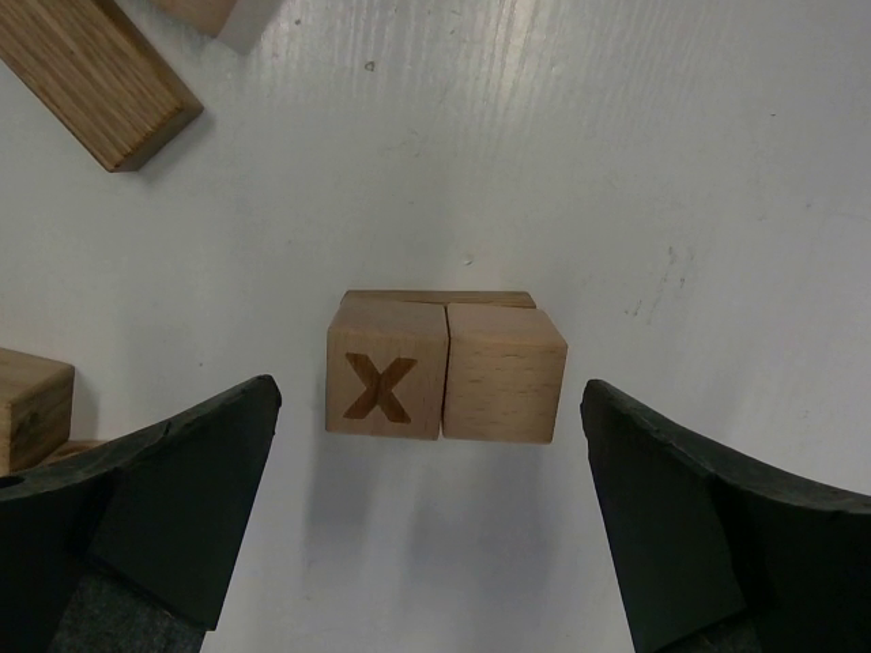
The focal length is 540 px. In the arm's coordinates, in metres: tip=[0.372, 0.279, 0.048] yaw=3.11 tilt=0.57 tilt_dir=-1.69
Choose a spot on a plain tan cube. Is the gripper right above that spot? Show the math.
Plain tan cube: at (509, 353)
Where the gripper would land: (427, 390)
Offset right in the image ≈ 0.022 m
Offset up in the image ≈ 0.016 m
Image right, in the arm's axes = (cos(yaw), sin(yaw)) = (cos(3.11), sin(3.11)) = (-1.000, 0.032)
Image up, in the arm's axes = (-sin(yaw), cos(yaw)) = (-0.032, -1.000)
Move = offset right · image right + offset up · image up = 0.022 · (-1.000, 0.032) + 0.016 · (-0.032, -1.000) = (-0.023, -0.015) m
New position = tip + move = (0.372, 0.279) + (-0.023, -0.015) = (0.349, 0.264) m
Distance to move = √((-0.023)² + (-0.015)²) = 0.027 m
Lined up (within 0.02 m)? 0.027 ≥ 0.02, so no
